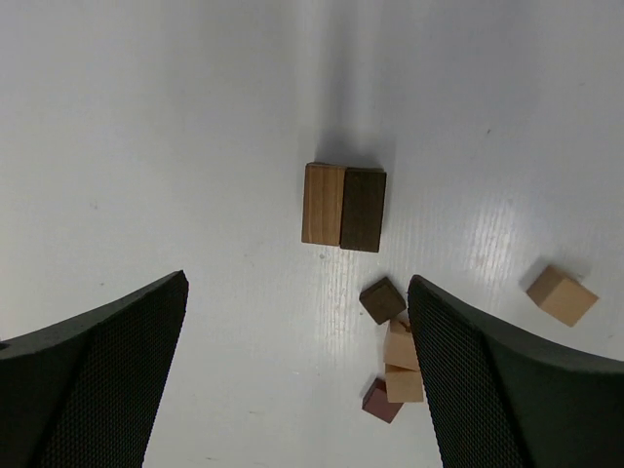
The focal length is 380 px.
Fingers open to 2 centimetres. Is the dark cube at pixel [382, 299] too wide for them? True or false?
True.
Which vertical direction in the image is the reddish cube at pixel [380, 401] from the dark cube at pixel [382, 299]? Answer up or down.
Down.
